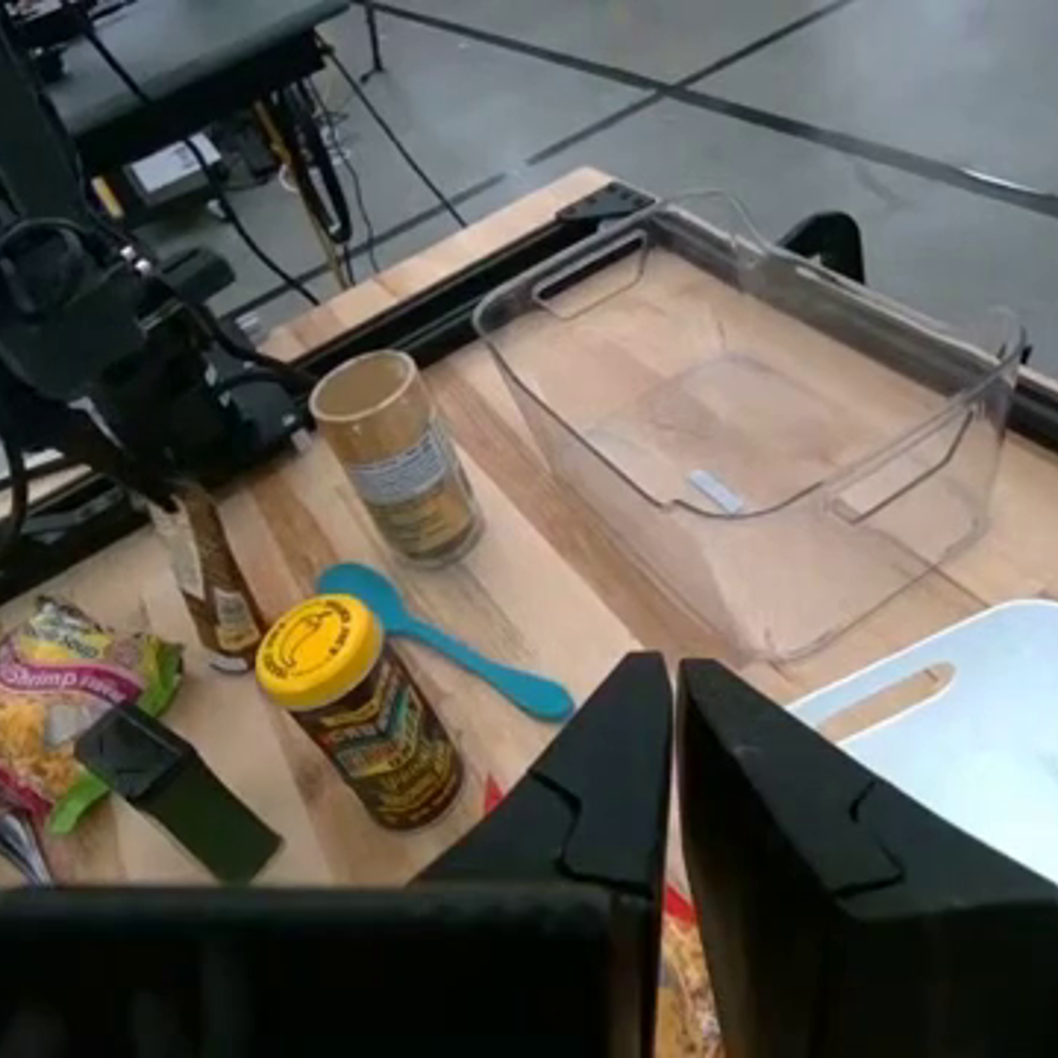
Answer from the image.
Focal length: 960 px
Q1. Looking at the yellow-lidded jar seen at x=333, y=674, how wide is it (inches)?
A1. 1.8

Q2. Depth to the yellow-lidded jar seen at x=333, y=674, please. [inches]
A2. 14.1

